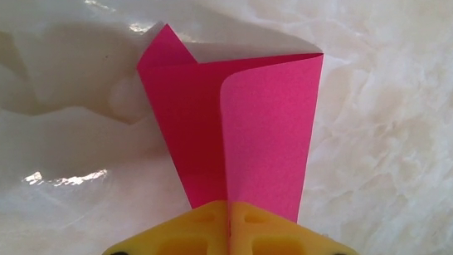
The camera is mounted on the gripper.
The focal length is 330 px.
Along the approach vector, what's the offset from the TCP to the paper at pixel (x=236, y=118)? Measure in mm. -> 29
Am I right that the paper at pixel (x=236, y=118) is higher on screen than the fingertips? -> yes
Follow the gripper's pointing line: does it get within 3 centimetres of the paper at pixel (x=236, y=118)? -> yes
